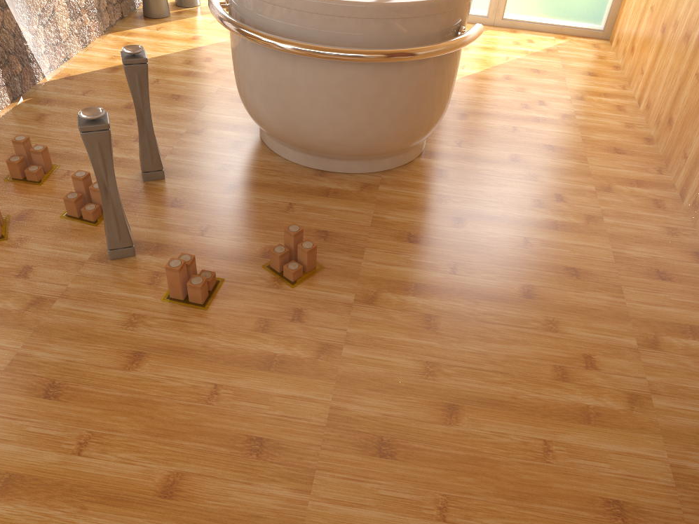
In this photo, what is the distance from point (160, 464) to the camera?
1.41 metres

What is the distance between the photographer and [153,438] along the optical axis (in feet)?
4.80

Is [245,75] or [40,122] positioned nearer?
[245,75]

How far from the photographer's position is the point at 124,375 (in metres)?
1.60

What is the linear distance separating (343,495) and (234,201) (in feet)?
3.86

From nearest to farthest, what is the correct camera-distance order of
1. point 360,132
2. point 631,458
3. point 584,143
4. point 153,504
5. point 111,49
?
point 153,504 → point 631,458 → point 360,132 → point 584,143 → point 111,49

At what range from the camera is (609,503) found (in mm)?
1410

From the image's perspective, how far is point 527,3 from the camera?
12.2 feet

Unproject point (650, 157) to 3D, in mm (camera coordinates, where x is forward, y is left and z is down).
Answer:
(2660, -1290, -450)

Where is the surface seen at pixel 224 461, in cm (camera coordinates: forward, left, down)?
(143, 29, 46)

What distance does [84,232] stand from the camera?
202 cm

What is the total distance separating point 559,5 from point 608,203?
1.90m

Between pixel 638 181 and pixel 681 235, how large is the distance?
35cm

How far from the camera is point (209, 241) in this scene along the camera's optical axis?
203cm

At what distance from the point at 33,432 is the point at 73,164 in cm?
119

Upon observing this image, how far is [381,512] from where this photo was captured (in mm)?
1359

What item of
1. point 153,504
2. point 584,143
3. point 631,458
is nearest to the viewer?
point 153,504

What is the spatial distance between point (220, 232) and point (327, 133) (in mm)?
502

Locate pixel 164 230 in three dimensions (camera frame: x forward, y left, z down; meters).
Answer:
(2.06, 0.61, -0.11)

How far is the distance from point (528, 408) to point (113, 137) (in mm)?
1883

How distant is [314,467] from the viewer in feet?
4.70

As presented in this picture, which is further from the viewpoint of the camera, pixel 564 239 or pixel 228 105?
pixel 228 105

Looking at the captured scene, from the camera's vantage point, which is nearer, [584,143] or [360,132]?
[360,132]
